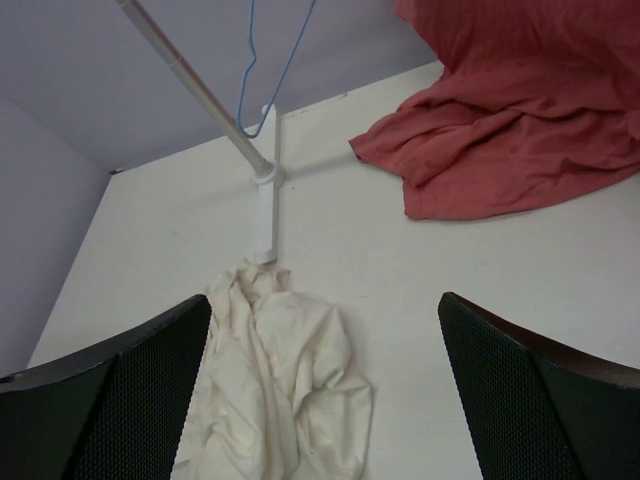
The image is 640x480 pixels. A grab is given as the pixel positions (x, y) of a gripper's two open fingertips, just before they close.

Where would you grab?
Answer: [[429, 134], [458, 165]]

